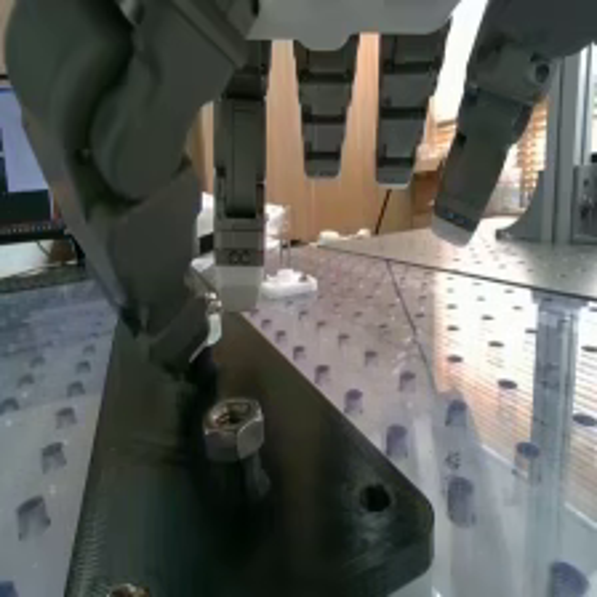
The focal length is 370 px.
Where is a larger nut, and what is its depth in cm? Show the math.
Location: (233, 430)
Edges: (203, 430), (262, 430)
Size in the image = 262 - 203 = 59 px
Actual size ≈ 1.2 cm
Distance = focal length * actual size / size in the image = 370 * 1.2 / 59 = 7.5 cm
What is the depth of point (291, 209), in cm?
275.8
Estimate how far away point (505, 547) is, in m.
0.073
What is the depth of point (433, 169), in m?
3.045
